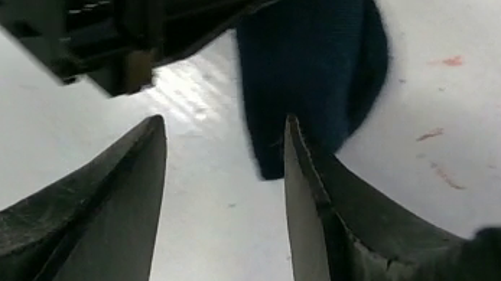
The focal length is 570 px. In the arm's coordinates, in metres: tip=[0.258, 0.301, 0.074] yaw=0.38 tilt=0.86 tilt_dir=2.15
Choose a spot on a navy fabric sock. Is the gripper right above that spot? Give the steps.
Navy fabric sock: pixel (312, 52)
Going straight down, the gripper lands at: (264, 109)
Gap right in the picture ≈ 0.018 m
Gap up in the picture ≈ 0.021 m
Picture right, in the arm's axes = (cos(yaw), sin(yaw)) = (cos(0.38), sin(0.38)) = (0.929, 0.371)
Picture up, in the arm's axes = (-sin(yaw), cos(yaw)) = (-0.371, 0.929)
Move = gap right * picture right + gap up * picture up = 0.018 * (0.929, 0.371) + 0.021 * (-0.371, 0.929) = (0.009, 0.026) m
Target = tip + move = (0.258, 0.301) + (0.009, 0.026) = (0.267, 0.327) m
Length of the move = sqrt(0.009^2 + 0.026^2) = 0.028 m
Lined up (within 0.02 m)? 0.028 >= 0.02, so no
